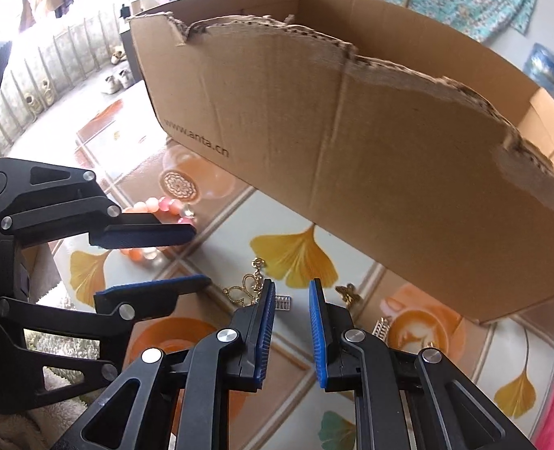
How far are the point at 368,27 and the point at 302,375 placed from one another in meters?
0.347

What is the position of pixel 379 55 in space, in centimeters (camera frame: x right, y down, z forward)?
(11.9, -20.5, 22.7)

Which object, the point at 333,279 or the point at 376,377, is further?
the point at 333,279

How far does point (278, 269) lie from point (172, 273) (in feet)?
0.249

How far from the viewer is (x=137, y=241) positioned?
131mm

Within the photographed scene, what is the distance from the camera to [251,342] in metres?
0.077

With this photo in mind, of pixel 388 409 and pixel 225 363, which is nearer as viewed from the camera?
pixel 388 409

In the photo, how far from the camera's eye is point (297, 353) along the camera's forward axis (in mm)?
139

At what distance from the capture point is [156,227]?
140mm

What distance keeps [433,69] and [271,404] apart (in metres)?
0.350

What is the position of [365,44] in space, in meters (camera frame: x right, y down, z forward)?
(0.102, -0.219, 0.228)

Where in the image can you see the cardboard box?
[368,156]

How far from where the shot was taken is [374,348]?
6.6cm

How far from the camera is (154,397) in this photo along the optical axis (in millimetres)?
51

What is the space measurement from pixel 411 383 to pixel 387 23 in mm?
320

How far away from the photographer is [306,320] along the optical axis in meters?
0.148

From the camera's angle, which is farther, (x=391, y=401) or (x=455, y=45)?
(x=455, y=45)

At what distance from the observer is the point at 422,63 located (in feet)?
0.666
